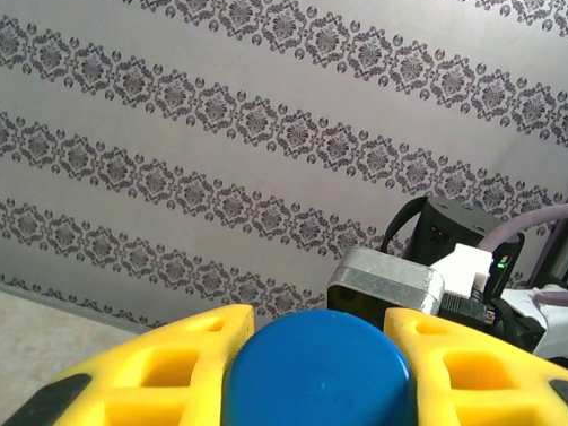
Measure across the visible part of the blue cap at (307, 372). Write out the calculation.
Actual size ≈ 2.9 cm
Opposite edges: (227, 372), (410, 372)
Size in pixels = 410 - 227 = 183 px
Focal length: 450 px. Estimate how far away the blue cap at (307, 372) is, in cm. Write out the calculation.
Distance = focal length * actual size / size in pixels = 450 * 2.9 / 183 = 7.1 cm
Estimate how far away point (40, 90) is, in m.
0.619
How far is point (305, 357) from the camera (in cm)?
7.0
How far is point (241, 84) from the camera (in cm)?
60.6
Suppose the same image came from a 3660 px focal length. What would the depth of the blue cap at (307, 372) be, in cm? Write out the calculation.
Distance = focal length * actual size / size in pixels = 3660 * 2.9 / 183 = 58.0 cm
